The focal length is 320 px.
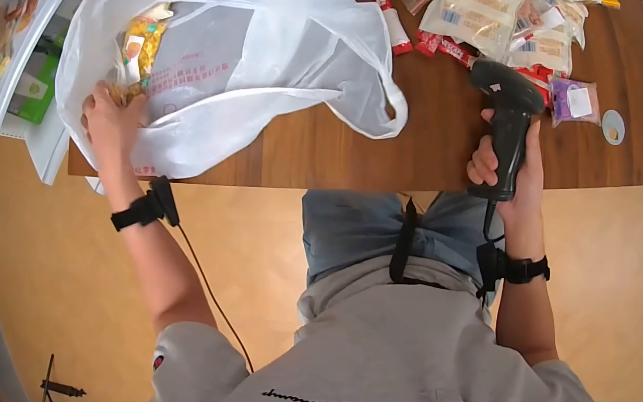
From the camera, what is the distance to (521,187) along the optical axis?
1.089 ft

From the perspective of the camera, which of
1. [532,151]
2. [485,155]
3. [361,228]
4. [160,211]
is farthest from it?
[361,228]

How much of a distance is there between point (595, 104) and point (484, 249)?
0.947ft

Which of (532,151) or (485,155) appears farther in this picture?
(485,155)

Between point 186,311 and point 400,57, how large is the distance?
0.452 meters

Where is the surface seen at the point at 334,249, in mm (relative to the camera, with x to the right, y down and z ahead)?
(22, 85, 555)

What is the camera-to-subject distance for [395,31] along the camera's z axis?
391mm

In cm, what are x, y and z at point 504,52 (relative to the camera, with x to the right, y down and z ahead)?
(23.5, -18.2, 32.7)

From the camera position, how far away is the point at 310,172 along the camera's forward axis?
0.431 metres

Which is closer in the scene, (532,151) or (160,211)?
(532,151)

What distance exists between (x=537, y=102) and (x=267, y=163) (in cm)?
36.0

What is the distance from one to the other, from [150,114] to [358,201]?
392mm

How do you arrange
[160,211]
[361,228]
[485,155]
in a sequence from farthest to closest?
[361,228]
[160,211]
[485,155]

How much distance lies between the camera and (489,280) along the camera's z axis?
40.9 centimetres

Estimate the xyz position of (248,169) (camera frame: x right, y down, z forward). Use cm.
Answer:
(-10.2, -4.3, 44.1)

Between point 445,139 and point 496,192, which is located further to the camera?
point 445,139

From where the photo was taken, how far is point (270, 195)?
43.03 inches

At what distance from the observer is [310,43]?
1.355 feet

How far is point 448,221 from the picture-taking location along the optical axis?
1.946 ft

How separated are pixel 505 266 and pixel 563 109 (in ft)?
0.769

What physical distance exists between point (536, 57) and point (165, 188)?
558mm

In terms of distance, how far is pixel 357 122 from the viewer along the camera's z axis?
398 mm

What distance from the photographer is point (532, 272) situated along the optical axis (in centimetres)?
35.4
